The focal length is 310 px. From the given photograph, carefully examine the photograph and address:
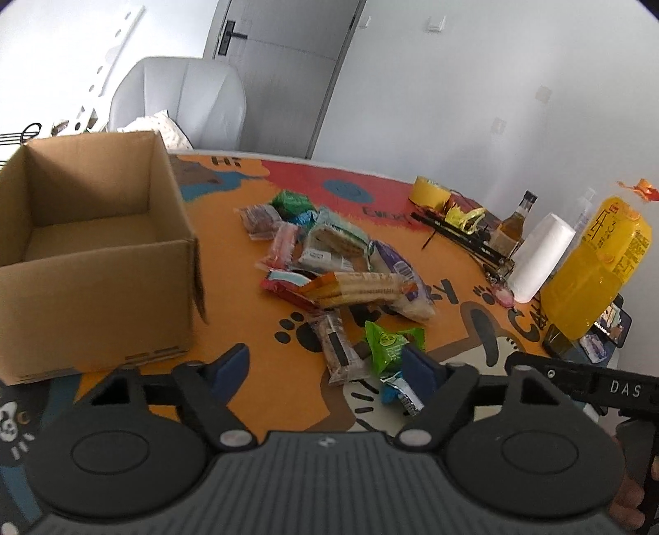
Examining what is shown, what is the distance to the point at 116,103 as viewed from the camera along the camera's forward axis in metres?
0.687

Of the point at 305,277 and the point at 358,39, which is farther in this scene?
the point at 358,39

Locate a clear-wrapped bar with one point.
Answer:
(340, 350)

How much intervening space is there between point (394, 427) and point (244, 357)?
5.50 inches

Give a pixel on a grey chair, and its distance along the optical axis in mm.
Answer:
(181,99), 849 mm

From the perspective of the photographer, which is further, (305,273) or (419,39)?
(419,39)

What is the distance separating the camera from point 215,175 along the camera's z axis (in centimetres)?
43.7

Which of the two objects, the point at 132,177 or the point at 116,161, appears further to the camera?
the point at 132,177

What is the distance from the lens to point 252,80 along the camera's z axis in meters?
1.598

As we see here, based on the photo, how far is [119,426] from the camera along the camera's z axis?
5.4 centimetres

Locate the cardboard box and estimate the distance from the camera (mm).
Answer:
[94,264], 112 mm

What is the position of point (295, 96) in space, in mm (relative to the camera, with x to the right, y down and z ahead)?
(-192, -1184, 1771)

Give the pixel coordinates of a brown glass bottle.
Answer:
(517, 222)

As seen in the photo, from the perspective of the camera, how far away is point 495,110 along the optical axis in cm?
79.9

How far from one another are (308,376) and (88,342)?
155 mm

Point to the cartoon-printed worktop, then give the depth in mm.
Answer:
(255, 395), 194 mm

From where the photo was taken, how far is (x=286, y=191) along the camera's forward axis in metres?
0.372

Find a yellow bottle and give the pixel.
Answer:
(597, 272)

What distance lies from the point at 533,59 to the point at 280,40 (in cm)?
148.1

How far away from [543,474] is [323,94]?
7.180 feet

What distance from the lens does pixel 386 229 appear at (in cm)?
45.8

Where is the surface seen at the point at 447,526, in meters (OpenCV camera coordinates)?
(0.020, 0.040, 0.034)

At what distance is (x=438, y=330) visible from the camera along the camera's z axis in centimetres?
30.7
